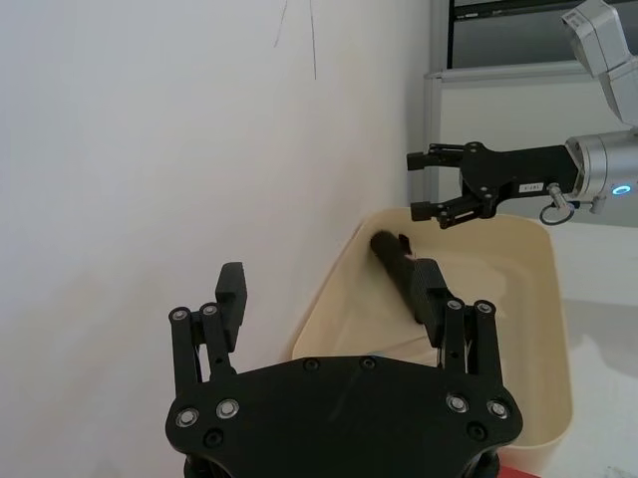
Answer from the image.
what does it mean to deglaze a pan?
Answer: loosening the browned bits with liquid
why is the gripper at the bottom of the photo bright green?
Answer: it's not green, it's black
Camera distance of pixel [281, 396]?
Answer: I'd say 11.1cm.
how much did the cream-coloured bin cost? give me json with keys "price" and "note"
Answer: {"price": null, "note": "can't tell the price from a photo"}
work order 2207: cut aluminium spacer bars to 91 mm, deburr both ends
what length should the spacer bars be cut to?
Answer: the spacer bars should be cut to 91 mm.
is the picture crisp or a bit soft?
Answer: a bit soft
